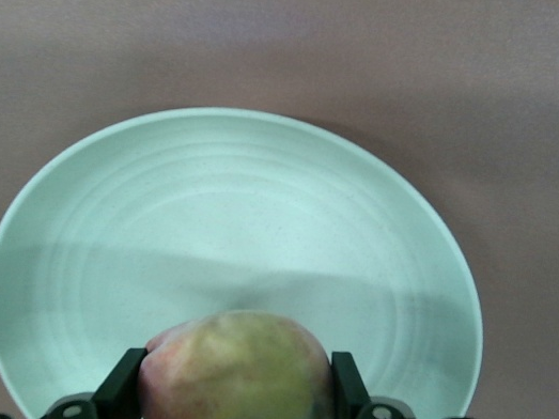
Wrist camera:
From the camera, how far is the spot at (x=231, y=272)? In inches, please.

about 7.8 in

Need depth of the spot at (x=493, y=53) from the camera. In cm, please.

about 16.4 cm

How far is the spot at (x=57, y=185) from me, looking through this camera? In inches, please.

about 6.7 in

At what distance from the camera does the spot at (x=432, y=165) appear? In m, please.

about 0.179 m

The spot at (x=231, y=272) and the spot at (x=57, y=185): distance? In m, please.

about 0.085 m

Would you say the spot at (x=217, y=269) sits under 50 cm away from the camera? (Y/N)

Y

